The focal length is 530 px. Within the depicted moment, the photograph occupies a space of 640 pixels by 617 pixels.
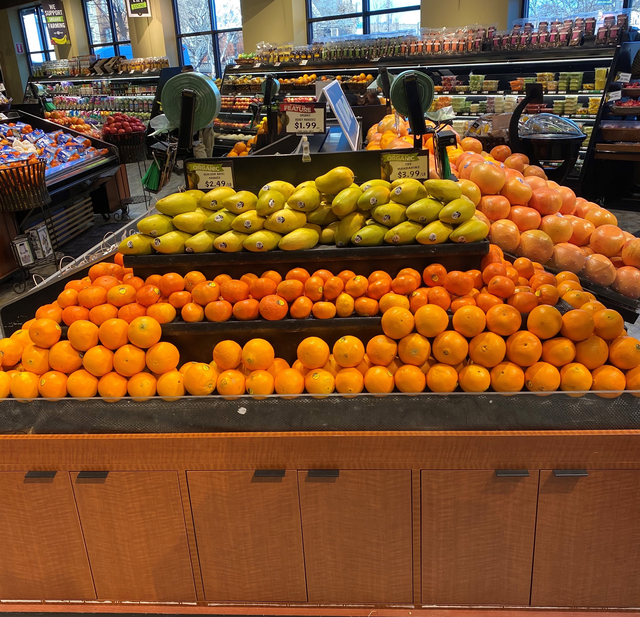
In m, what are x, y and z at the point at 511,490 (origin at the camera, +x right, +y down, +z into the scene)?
(0.56, 0.53, 1.55)

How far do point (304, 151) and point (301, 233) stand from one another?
44 cm

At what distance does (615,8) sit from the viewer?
24.4 feet

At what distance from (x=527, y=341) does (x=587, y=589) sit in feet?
2.59

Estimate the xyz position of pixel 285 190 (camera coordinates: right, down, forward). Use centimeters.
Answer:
(-12, -43, 192)

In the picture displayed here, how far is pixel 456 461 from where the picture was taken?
1542 millimetres

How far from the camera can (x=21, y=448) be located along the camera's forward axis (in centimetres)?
164

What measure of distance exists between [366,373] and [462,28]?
7432mm

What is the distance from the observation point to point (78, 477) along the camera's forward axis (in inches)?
64.9

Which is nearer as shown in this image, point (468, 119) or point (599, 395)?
point (599, 395)

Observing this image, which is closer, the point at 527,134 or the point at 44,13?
the point at 527,134

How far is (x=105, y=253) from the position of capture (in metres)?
2.81

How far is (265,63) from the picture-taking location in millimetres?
8977

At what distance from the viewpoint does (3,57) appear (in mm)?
15477

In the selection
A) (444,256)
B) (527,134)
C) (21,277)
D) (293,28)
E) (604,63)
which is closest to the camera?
(444,256)

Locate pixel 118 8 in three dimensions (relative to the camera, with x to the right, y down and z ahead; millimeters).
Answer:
(-5173, -7698, 13703)

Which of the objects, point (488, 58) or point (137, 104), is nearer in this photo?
point (488, 58)

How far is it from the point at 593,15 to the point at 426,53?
2070 millimetres

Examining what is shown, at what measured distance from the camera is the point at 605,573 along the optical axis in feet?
5.29

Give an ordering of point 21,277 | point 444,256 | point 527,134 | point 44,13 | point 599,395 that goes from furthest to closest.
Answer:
1. point 44,13
2. point 21,277
3. point 527,134
4. point 444,256
5. point 599,395

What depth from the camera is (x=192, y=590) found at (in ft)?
5.77

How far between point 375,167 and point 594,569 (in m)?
1.55

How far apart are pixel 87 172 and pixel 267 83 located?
301cm
